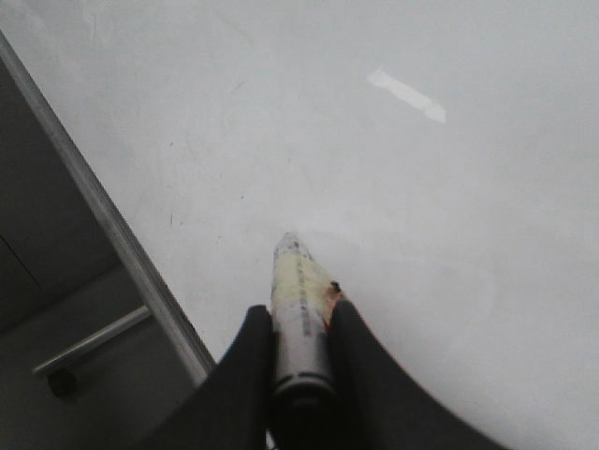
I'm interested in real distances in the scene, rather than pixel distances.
<question>Calculate the distance from pixel [24, 257] to pixel [74, 257]. Roughly is fine.</question>
<answer>5 inches.</answer>
<question>depth from camera for pixel [182, 46]
Roughly is fine.</question>
<answer>11 inches.</answer>
<question>Tell me how far into the scene pixel [24, 257] sits, measured from the camera. Roughly is fine.</question>
<answer>42 inches.</answer>
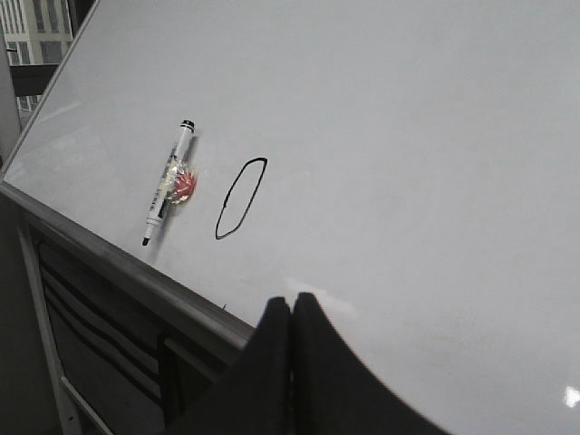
<question>Calculate the distance from pixel [138, 323] to pixel [508, 270]. Roughly is fine.</question>
<answer>18 inches.</answer>
<question>depth from camera for pixel [465, 401]
Roughly is fine.</question>
<answer>10 inches.</answer>
<question>Tell me how far into the scene pixel [271, 204] sits, measured from the camera. Roughly is fine.</question>
<answer>15 inches.</answer>
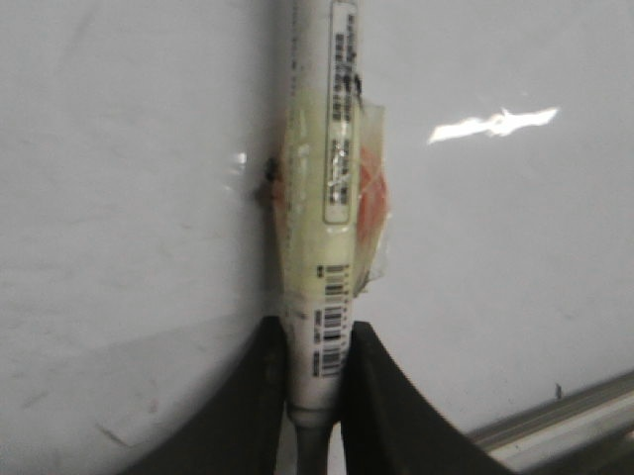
<question>Calculate the distance from pixel [481, 227] to pixel [593, 236]. Roughly is fine.</question>
<answer>2 inches.</answer>
<question>depth from camera for pixel [257, 425]
Roughly is fine.</question>
<answer>3 inches.</answer>
<question>Tell me how far into the scene pixel [82, 167] sits, measured from the camera. Roughly is fine.</question>
<answer>4 inches.</answer>
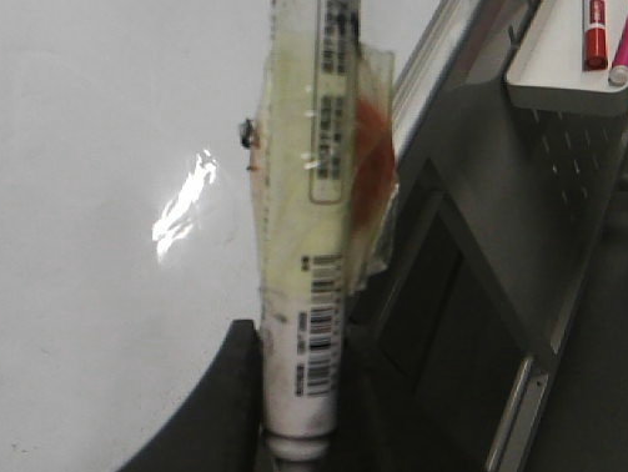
<question>Calculate the distance from pixel [351, 281] to pixel [187, 210]. Roughly is fine.</question>
<answer>6 inches.</answer>
<question>depth from camera for pixel [106, 187]
Roughly is fine.</question>
<answer>9 inches.</answer>
<question>Tell me how far into the scene pixel [187, 210] sits, measured from the camera. Roughly is fine.</question>
<answer>10 inches.</answer>
